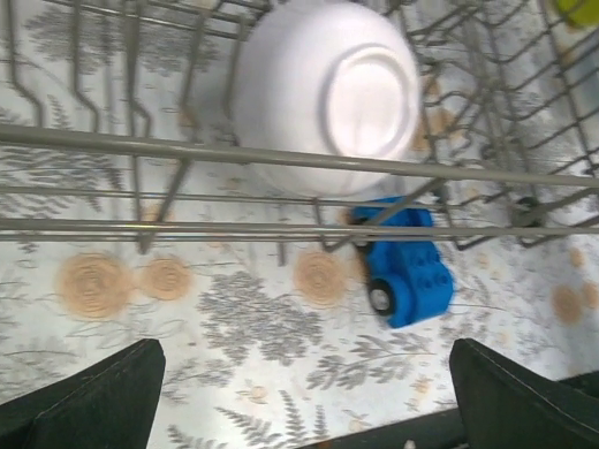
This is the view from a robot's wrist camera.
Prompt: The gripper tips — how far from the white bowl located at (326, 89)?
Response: about 5.6 in

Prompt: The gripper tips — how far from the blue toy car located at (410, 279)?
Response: about 8.0 in

